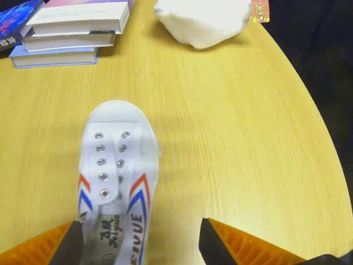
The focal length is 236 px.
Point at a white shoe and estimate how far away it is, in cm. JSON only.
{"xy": [114, 189], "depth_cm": 21.5}
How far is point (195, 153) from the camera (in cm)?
28.4
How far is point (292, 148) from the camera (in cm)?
27.6
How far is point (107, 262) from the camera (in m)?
0.171
